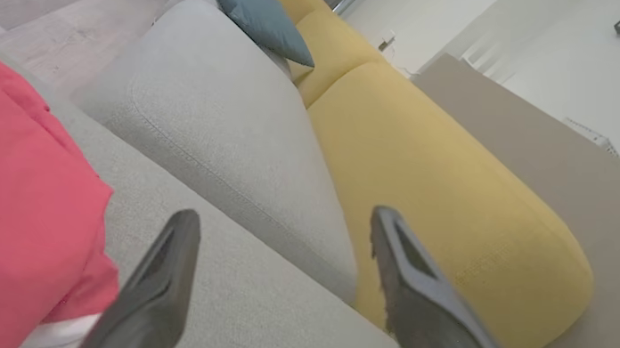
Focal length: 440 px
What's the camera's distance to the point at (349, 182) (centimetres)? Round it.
116
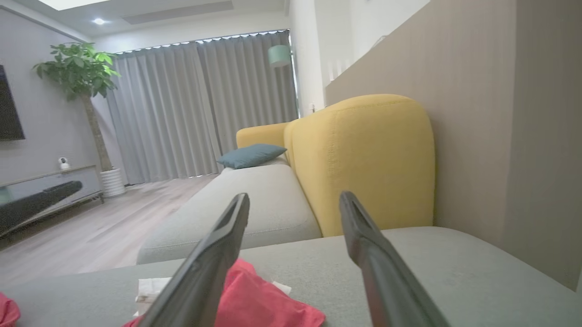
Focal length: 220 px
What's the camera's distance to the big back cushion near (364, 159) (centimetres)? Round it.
56
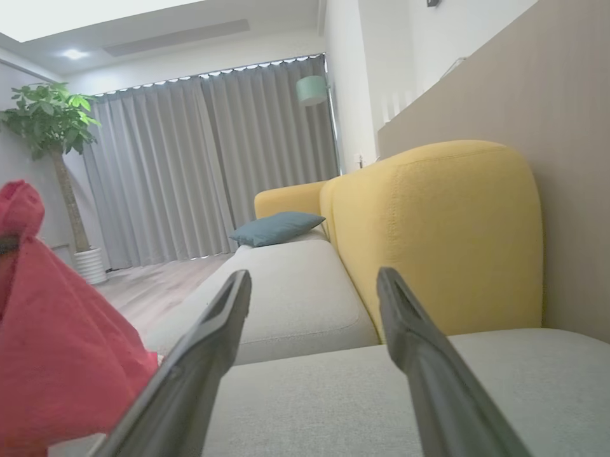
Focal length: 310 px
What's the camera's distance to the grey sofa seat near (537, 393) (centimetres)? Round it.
31
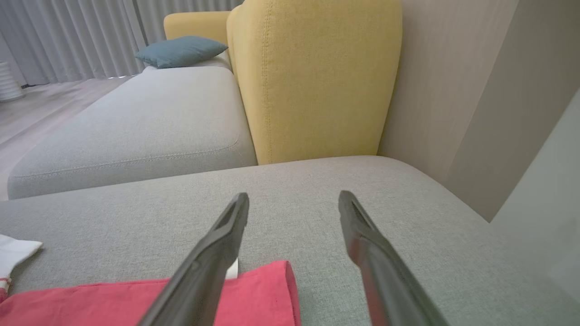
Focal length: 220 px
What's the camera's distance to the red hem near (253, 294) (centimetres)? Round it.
19
